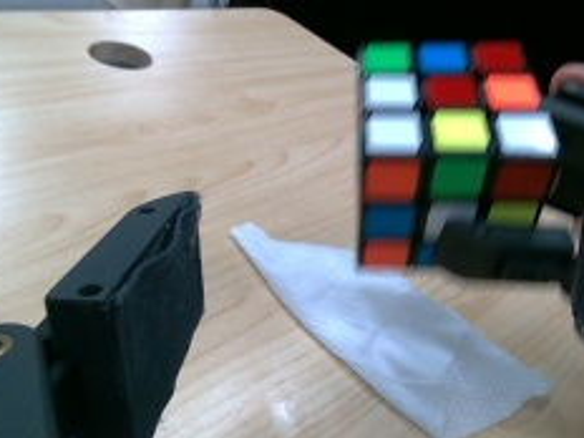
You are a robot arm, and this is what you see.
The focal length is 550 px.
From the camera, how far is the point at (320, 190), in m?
It's about 0.38 m away.
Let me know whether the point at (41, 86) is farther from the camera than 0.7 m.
No.
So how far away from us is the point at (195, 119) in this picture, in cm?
It's 41 cm away.
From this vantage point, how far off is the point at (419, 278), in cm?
The point at (419, 278) sits about 33 cm away.
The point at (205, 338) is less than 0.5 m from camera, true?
Yes.
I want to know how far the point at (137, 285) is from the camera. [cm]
Roughly 8 cm from the viewpoint.
